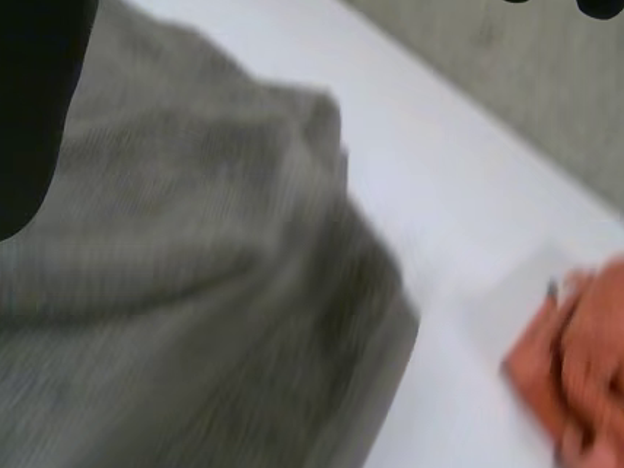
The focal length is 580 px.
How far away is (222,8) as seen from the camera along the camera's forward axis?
1.731 ft

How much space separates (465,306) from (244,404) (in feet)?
0.608

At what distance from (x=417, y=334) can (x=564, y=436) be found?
99mm

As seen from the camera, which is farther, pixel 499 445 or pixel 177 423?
pixel 499 445

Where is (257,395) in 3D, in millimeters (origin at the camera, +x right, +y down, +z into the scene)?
(-25, 73, 268)

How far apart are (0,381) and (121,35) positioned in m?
0.261

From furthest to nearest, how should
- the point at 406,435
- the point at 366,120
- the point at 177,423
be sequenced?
the point at 366,120 → the point at 406,435 → the point at 177,423

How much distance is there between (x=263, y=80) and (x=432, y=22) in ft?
1.001

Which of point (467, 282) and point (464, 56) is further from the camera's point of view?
point (464, 56)

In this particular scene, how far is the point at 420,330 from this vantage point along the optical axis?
352 mm

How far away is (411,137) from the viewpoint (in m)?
0.526

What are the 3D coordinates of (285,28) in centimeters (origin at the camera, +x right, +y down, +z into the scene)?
(-2.7, -20.6, 56.2)

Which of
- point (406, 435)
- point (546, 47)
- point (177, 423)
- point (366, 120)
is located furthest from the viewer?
point (546, 47)

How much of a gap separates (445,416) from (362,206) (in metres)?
0.158

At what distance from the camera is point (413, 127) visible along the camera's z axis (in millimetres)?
543

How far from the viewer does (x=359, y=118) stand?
19.72 inches

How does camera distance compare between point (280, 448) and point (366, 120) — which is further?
point (366, 120)

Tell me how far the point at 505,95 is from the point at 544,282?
28.3cm

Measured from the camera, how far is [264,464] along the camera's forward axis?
0.250 metres

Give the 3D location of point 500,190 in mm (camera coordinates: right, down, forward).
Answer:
(179, -42, 538)

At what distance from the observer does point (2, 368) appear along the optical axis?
0.745ft

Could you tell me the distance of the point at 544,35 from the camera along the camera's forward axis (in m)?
0.604

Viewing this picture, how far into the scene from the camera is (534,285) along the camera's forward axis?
44.7 cm
